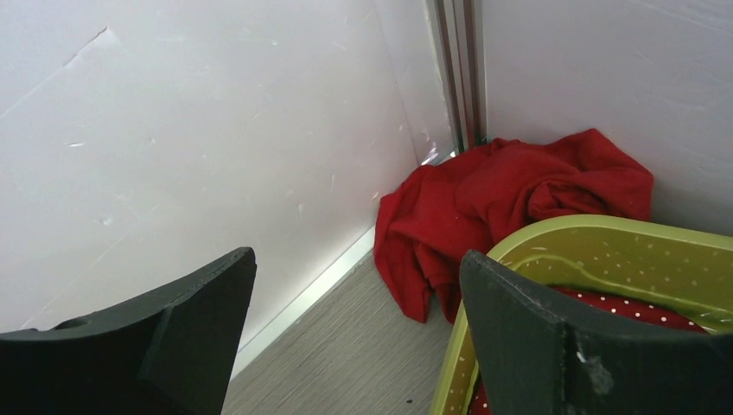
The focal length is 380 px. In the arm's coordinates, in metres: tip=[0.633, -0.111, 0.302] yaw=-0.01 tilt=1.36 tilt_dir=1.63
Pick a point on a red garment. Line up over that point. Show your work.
Red garment: at (513, 183)
Spot straight below the gripper: (448, 345)
Offset right in the image ≈ 0.081 m
Offset up in the image ≈ 0.109 m
Image right, in the arm's axes = (cos(yaw), sin(yaw)) = (cos(-0.01), sin(-0.01)) = (1.000, -0.010)
Image up, in the arm's axes = (-sin(yaw), cos(yaw)) = (0.010, 1.000)
Move = offset right × image right + offset up × image up = 0.081 × (1.000, -0.010) + 0.109 × (0.010, 1.000) = (0.082, 0.108) m
Goal = tip + move = (0.633, -0.111) + (0.082, 0.108) = (0.715, -0.003) m
Length of the move = √(0.082² + 0.108²) = 0.136 m
Lined up before moving (within 0.02 m)? 0.136 ≥ 0.02, so no
